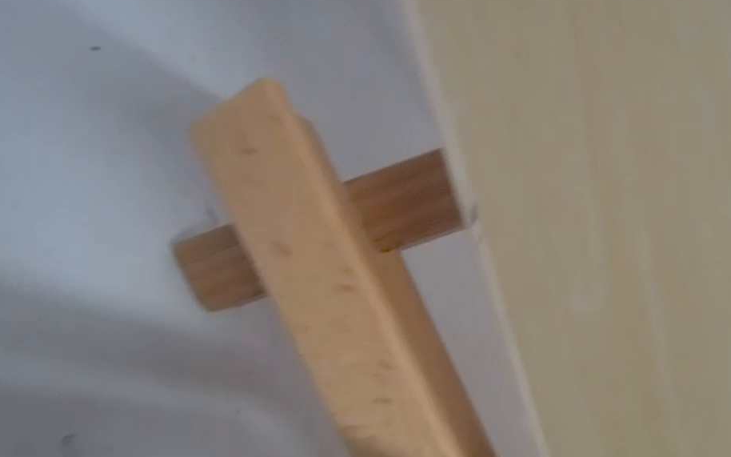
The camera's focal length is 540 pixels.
> Tell me the distance from the viewpoint to the point at (x=190, y=322).
[a] 73 mm
[b] 155 mm
[c] 35 mm
[d] 328 mm
[b] 155 mm
> What depth would a depth sensor at the camera report for the point at (x=201, y=18)?
[a] 213 mm
[b] 139 mm
[a] 213 mm
> hey which is further back, the point at (x=153, y=254) or the point at (x=215, y=60)
[a] the point at (x=153, y=254)
[b] the point at (x=215, y=60)
[b] the point at (x=215, y=60)
> Compute the depth of the point at (x=167, y=305) in camera coordinates.
[a] 85 mm
[b] 274 mm
[c] 153 mm
[d] 493 mm
[c] 153 mm
> Please tell me the depth of the point at (x=47, y=186) as seen from the camera.
[a] 283 mm
[b] 147 mm
[b] 147 mm
> Now find how far the point at (x=190, y=322) is from the point at (x=201, y=18).
[a] 110 mm
[b] 35 mm
[c] 51 mm
[d] 75 mm
[a] 110 mm
